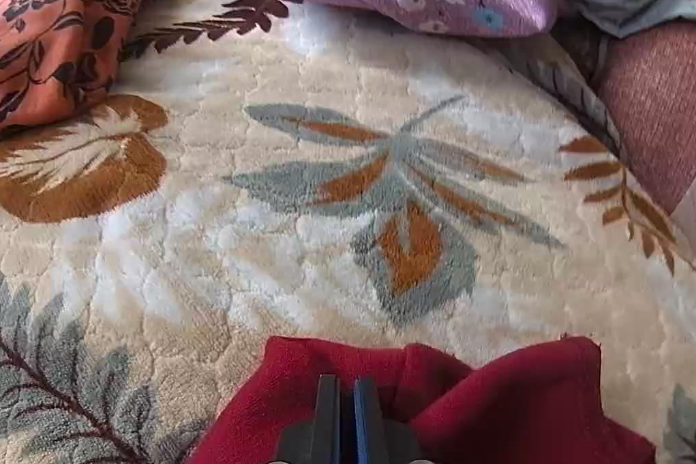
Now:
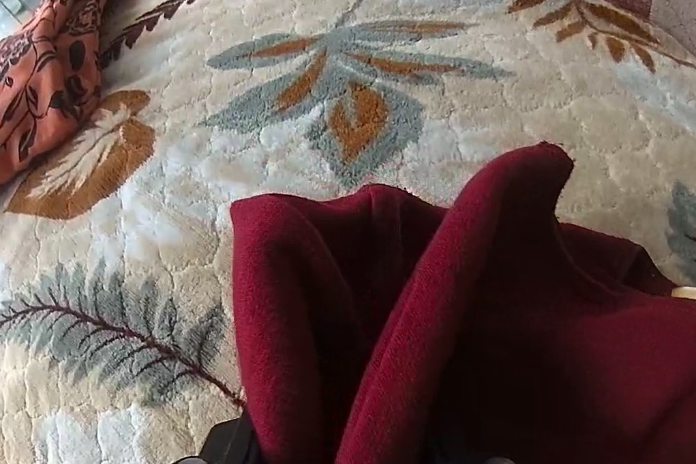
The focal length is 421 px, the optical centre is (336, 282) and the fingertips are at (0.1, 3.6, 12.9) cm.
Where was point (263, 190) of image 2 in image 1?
[301, 302]
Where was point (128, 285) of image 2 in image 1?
[88, 346]
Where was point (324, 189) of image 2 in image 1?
[372, 321]
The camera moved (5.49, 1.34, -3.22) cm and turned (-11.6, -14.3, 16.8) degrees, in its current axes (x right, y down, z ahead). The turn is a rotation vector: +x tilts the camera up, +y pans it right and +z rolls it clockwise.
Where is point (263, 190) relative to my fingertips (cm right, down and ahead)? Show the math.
Match in image 1: (301, 302)
Lens distortion: small
Without the rotation = (301, 302) rotated by (11.6, 14.3, -16.8) degrees = (401, 211)
Shift in x = 401 - 263 = 138 px
Pixels from centre = 401 - 336 = 65 px
Depth = (focal length * move right - pixels from centre * move ahead) / shift = (421 * 5.49 - 65 * (-3.22)) / 138 = (2311.29 - (-209.3)) / 138 = 2520.59 / 138 = 18.3 cm
Right of the camera ~ -3.3 cm
Down from the camera ~ -4.1 cm
From the fingertips = (right, down, depth) - fingertips = (-3.3, -4.1, 18.3) - (0.1, 3.6, 12.9) = (-3.4, -7.7, 5.4) cm
Would the fingertips close on that exact spot? no
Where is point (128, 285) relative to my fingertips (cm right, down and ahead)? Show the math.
Match in image 1: (88, 346)
Lens distortion: large, but it has little effect on this depth
Without the rotation = (88, 346) rotated by (11.6, 14.3, -16.8) degrees = (230, 305)
Shift in x = 230 - 128 = 102 px
Pixels from centre = 230 - 336 = -106 px
Depth = (focal length * move right - pixels from centre * move ahead) / shift = (421 * 5.49 - (-106) * (-3.22)) / 102 = (2311.29 - 341.32) / 102 = 1969.97 / 102 = 19.3 cm
Right of the camera ~ -10.4 cm
Down from the camera ~ 0.2 cm
From the fingertips = (right, down, depth) - fingertips = (-10.4, 0.2, 19.3) - (0.1, 3.6, 12.9) = (-10.5, -3.4, 6.4) cm
Would the fingertips close on that exact spot? no
